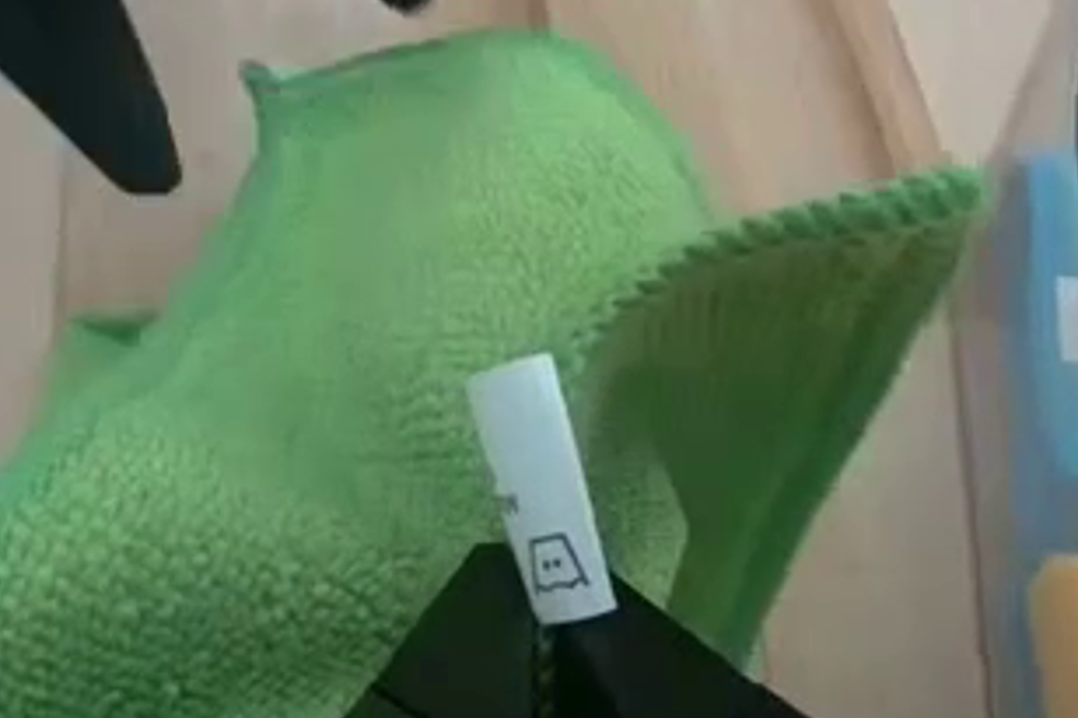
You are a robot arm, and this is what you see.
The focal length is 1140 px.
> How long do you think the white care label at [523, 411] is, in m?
0.021
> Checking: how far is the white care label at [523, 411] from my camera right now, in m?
0.095
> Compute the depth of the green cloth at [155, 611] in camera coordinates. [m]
0.111
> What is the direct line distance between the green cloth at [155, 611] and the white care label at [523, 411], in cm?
4.3
